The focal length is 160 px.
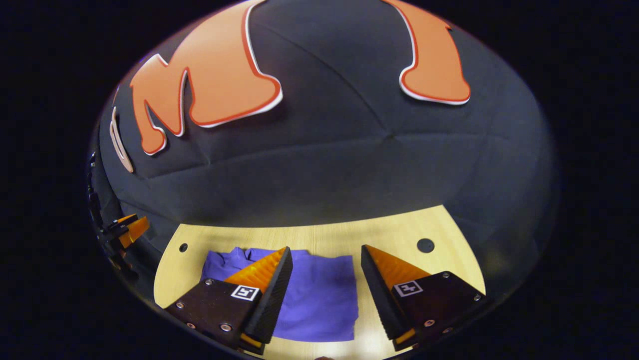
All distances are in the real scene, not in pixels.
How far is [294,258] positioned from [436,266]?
0.36m

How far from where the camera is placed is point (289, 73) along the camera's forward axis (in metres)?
0.14

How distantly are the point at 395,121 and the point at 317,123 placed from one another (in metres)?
0.11

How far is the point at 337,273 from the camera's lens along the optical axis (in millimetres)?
314

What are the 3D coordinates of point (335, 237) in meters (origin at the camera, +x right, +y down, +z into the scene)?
(0.042, 0.165, 0.422)

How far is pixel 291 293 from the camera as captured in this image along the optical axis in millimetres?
277

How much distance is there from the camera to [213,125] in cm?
18.2

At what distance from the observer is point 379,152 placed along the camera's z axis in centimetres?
24.5

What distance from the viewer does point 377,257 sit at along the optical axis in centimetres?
11.0

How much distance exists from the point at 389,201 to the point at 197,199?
1.635 ft

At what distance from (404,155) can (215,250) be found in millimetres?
604

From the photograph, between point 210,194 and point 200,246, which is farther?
point 200,246

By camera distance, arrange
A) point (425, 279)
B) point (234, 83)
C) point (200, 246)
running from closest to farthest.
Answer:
point (425, 279) → point (234, 83) → point (200, 246)

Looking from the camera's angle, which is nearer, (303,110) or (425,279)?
(425,279)

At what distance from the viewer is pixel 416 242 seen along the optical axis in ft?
1.14

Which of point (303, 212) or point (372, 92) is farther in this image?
point (303, 212)

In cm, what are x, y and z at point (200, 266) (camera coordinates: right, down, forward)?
(-39.2, 30.1, 34.4)

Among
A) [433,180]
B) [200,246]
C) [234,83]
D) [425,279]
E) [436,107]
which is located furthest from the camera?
[200,246]

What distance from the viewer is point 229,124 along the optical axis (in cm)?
18.7

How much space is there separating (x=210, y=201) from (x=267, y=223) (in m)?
0.19

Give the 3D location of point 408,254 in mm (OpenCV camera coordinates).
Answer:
(222, 198, 323)

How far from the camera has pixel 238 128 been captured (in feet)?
0.64

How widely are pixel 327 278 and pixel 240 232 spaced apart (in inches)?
13.46
